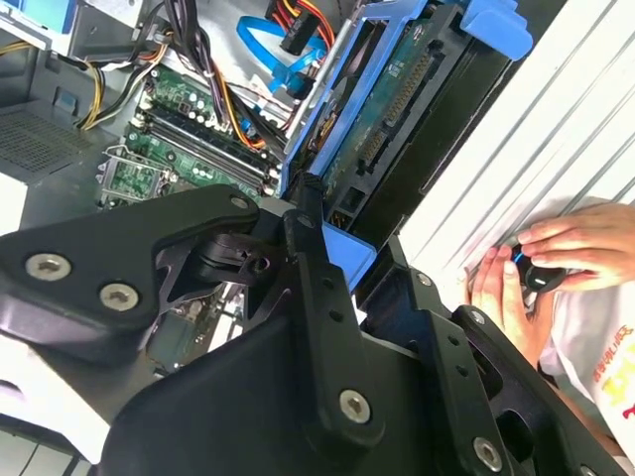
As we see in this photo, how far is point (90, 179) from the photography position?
1.322 ft

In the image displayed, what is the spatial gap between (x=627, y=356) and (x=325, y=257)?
0.687 m

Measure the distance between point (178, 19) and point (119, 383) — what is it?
1.023 ft

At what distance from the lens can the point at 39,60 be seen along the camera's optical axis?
39.3cm

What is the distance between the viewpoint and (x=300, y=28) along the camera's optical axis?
217mm

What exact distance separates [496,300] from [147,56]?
1.482 feet

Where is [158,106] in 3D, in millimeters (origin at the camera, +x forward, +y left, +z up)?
(398, 160, 132)

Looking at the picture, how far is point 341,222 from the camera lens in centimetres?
13.3

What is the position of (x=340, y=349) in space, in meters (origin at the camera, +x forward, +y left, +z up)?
(0.072, -0.005, -0.021)

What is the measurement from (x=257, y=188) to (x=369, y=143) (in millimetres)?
317

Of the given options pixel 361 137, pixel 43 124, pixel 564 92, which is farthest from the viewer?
pixel 564 92

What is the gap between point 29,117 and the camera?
1.216 feet

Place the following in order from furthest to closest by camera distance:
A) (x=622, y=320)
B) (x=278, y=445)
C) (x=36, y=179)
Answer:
(x=622, y=320), (x=36, y=179), (x=278, y=445)

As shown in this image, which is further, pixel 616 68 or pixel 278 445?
pixel 616 68

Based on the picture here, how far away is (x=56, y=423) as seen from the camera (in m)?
0.063

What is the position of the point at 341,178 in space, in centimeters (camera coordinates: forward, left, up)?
(13.5, -0.9, 2.0)

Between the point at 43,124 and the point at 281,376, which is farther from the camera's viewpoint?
the point at 43,124

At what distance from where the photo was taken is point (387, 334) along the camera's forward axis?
0.115m

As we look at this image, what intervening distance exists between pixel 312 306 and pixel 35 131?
1.294 ft

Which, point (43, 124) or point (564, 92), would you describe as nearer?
point (43, 124)

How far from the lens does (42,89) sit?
406 millimetres

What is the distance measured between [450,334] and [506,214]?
426 mm

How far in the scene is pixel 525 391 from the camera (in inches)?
3.72
